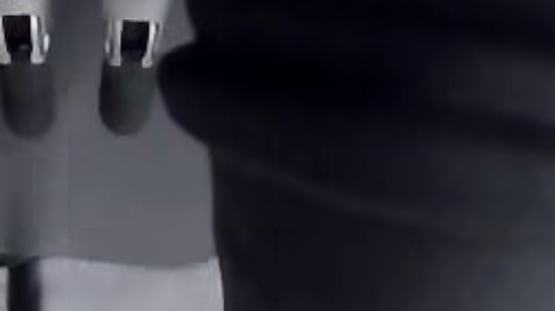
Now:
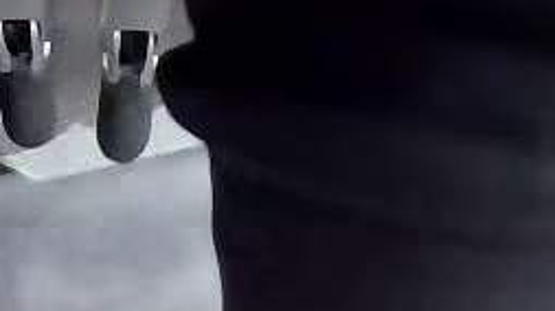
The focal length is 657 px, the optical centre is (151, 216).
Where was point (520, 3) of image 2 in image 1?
on the gripper
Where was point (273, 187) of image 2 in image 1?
on the gripper
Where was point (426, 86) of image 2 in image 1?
on the gripper
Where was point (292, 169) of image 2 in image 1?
on the gripper
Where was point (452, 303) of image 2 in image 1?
on the gripper
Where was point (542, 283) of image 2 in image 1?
on the gripper
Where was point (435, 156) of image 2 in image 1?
on the gripper
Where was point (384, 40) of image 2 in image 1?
on the gripper
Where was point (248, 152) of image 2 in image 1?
on the gripper
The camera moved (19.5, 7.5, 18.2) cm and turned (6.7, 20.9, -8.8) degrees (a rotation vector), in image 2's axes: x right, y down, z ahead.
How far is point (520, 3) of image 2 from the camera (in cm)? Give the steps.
Match in image 1: it moves with the camera, so can't triangulate
Depth ≈ 5.2 cm
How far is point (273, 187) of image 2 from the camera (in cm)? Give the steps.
Match in image 1: it moves with the camera, so can't triangulate
Depth ≈ 6.5 cm
